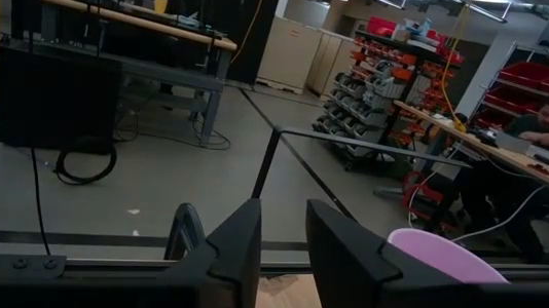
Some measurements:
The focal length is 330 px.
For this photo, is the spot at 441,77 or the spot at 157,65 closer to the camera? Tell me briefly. The nearer one is the spot at 157,65.
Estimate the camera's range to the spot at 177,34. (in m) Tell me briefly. Roughly 2.21m.
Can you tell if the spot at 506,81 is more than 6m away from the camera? no
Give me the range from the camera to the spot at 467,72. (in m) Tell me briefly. I'd say 5.07m.
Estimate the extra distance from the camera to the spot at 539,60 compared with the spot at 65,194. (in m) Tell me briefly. 2.60m farther.
